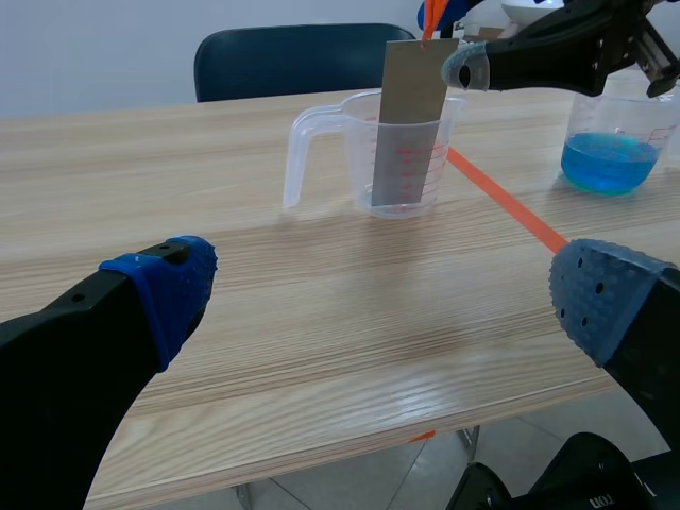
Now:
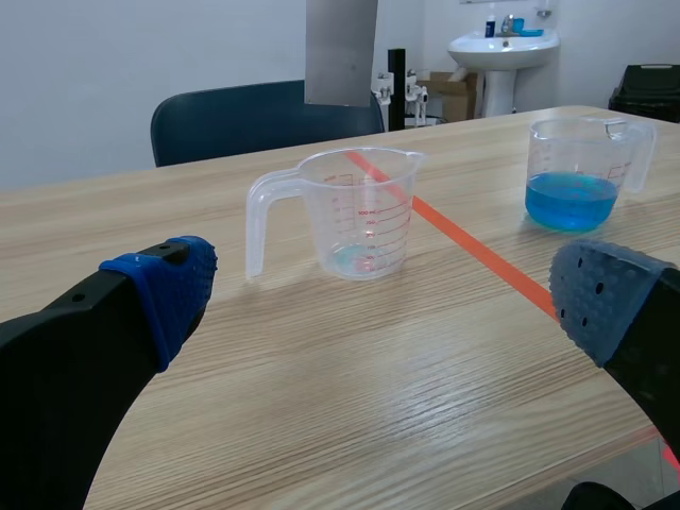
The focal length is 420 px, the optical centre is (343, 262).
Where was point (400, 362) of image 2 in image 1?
[421, 292]
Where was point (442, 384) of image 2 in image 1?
[459, 313]
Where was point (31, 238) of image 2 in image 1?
[84, 158]
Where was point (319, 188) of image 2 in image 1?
[361, 124]
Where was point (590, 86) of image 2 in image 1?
hidden
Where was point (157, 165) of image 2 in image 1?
[199, 100]
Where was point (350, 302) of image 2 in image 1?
[379, 237]
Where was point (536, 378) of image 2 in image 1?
[547, 317]
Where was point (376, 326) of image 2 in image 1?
[402, 260]
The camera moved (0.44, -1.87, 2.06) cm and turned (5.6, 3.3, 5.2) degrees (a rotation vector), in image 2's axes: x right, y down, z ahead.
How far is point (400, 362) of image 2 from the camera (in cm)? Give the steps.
Match in image 1: (421, 292)
Lens distortion: small
Corrected for the turn = (421, 292) rotated by (-5.6, -3.3, -5.2) degrees = (401, 327)
Shift in y = 327 - 362 = -35 px
Pixels from centre = 327 - 262 = 65 px
Depth = (focal length × move down - pixels from centre × move ahead) / shift = (420 × (-1.87) - 65 × 2.06) / (-35) = (-785.4 - 133.9) / (-35) = -919.3 / (-35) = 26.3 cm
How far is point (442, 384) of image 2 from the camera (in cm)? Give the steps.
Match in image 1: (459, 313)
Lens distortion: small
Corrected for the turn = (459, 313) rotated by (-5.6, -3.3, -5.2) degrees = (441, 344)
Shift in y = 344 - 384 = -40 px
Pixels from centre = 344 - 262 = 82 px
Depth = (focal length × move down - pixels from centre × move ahead) / shift = (420 × (-1.87) - 82 × 2.06) / (-40) = (-785.4 - 168.92) / (-40) = -954.32 / (-40) = 23.9 cm
